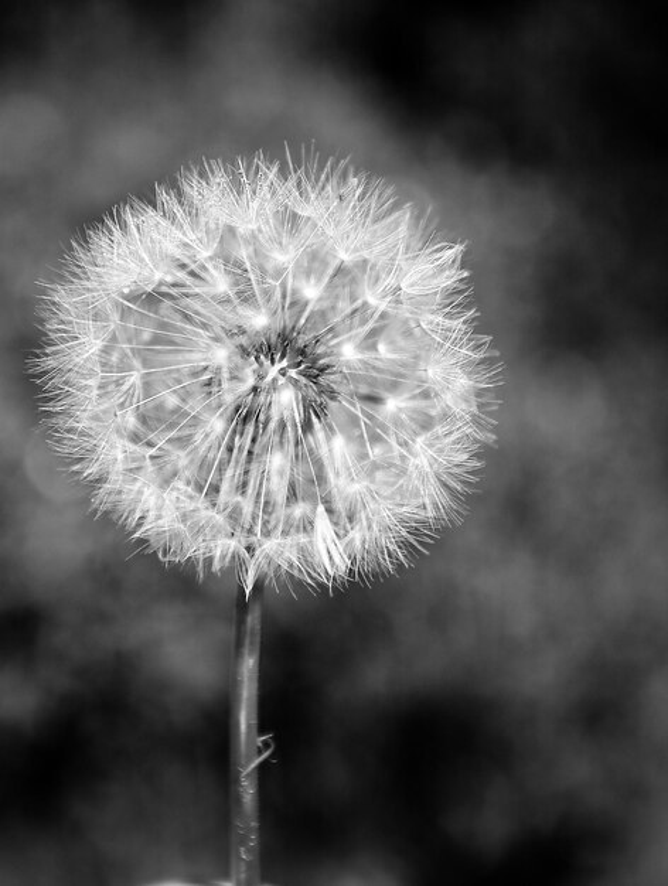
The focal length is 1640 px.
Query: how far away is the dandelion seed from the camera in this shot
No need to be exact.
Result: Roughly 15 cm
Query: I'd like the distance from the camera to the point at (125, 493). No need to be exact.
Result: Roughly 16 cm
Query: I want to know how far the point at (394, 490) is from the camera. No need to be exact.
Result: Roughly 16 cm
Query: what is distance of the point at (146, 163) to the camera
No need to be exact.
Result: Roughly 19 cm
Query: Please tell me the depth of the point at (340, 467) as seen from the camera. No need to be exact.
Result: Roughly 15 cm
